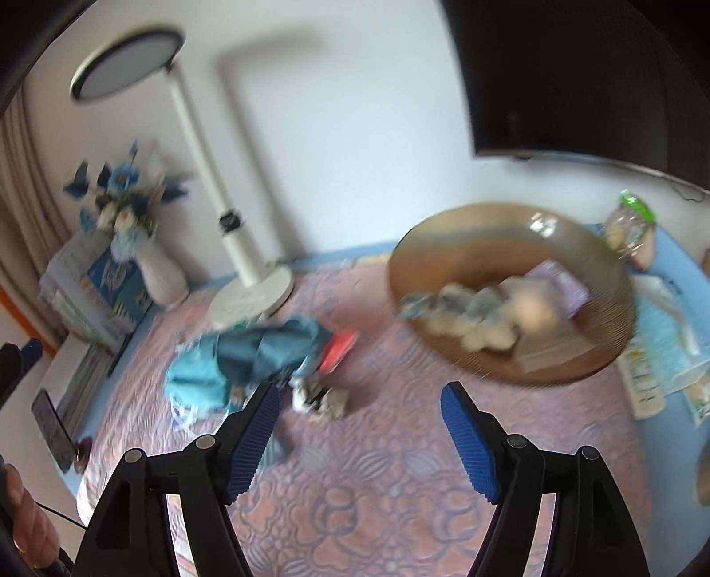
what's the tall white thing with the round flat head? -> a desk lamp
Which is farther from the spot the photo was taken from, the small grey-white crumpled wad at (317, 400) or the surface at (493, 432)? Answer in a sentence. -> The small grey-white crumpled wad at (317, 400) is the more distant one.
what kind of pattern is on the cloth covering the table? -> a floral pattern
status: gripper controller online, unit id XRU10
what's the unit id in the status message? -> the unit id is XRU10.
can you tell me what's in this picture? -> a gripper with blue-padded fingers faces a cloth-covered table holding a lamp, a vase of flowers, a big bowl and some crumpled items, with a dark screen on the wall.
